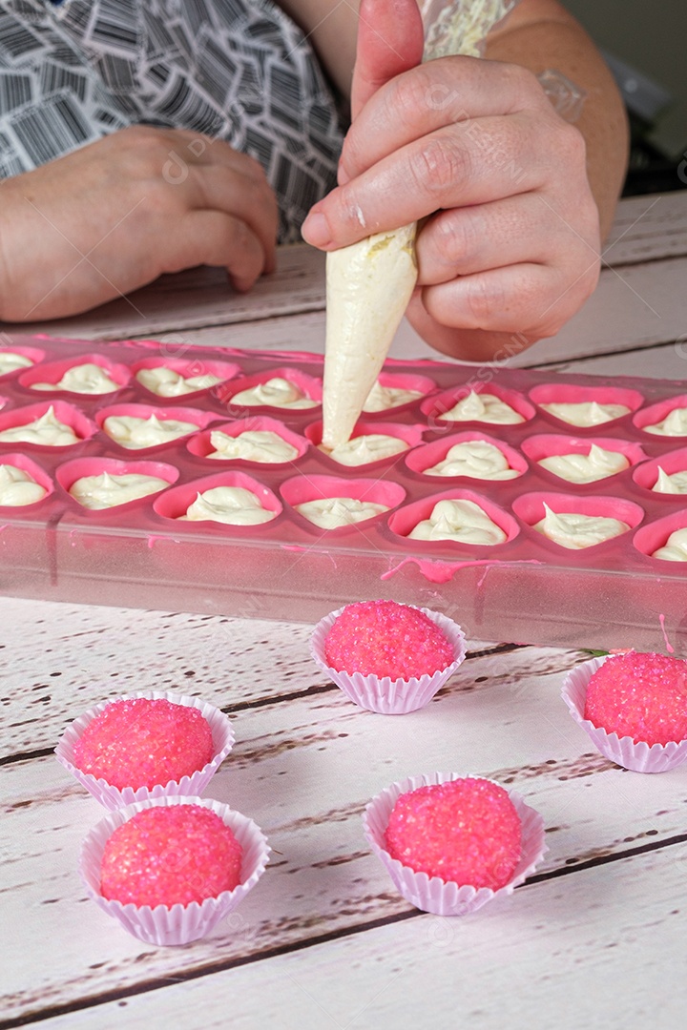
### Depth estimate for the pink sugar-coated candy ball at pixel x=170, y=857, please. Roughly is fine. Use a full sentence.
Relative to the camera, the pink sugar-coated candy ball at pixel x=170, y=857 sits at a depth of 39 cm.

### Q: distance between the white paper cupcake liner at pixel x=174, y=915 and the point at x=358, y=753? Roughly is fine. Use a full sentence.
Measured in 3D, the distance from the white paper cupcake liner at pixel x=174, y=915 to the point at x=358, y=753 is 8 cm.

### Camera-wise, the point at x=91, y=419 or the white paper cupcake liner at pixel x=174, y=915, which is closer? Use a full sentence.
For the point at x=91, y=419 versus the white paper cupcake liner at pixel x=174, y=915, closer to the camera is the white paper cupcake liner at pixel x=174, y=915.

### Which is nearer to the camera, would you say: the point at x=98, y=581 or the point at x=645, y=881? Use a full sentence.
Comparing how far the point at x=98, y=581 and the point at x=645, y=881 are from the camera, the nearer is the point at x=645, y=881.

### Can you estimate how far the point at x=98, y=581 is from the pink sugar-coated candy ball at pixel x=170, y=857? Roughly is fine. Use a full sentence.
Measured in 3D, the distance from the pink sugar-coated candy ball at pixel x=170, y=857 to the point at x=98, y=581 is 14 cm.

